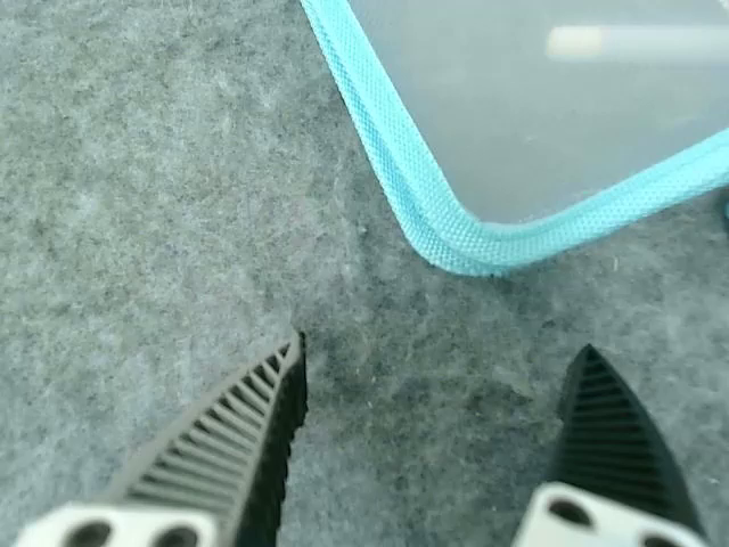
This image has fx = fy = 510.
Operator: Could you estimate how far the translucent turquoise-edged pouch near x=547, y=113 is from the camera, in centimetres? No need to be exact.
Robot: 15 centimetres
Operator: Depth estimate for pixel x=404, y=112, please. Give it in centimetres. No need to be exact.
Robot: 15 centimetres
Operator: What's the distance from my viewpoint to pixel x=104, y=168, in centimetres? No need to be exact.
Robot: 16 centimetres
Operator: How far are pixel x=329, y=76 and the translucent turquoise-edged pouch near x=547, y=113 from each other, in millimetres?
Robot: 67 millimetres
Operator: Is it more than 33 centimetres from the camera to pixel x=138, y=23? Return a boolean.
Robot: false
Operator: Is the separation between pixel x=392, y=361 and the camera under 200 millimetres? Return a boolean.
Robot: true
